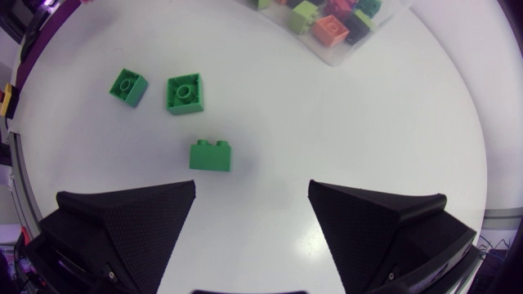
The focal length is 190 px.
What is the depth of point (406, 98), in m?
0.197
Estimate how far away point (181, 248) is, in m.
0.148
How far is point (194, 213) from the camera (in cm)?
15.6
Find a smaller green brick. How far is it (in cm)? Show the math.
Location: (209, 158)
Opposite edges: (190, 154), (230, 156)
Apparent span = √((230 - 190)² + (156 - 154)²) = 40 px
True span ≈ 3.1 cm
Depth = focal length · true span / apparent span = 190 · 3.1 / 40 = 14.7 cm
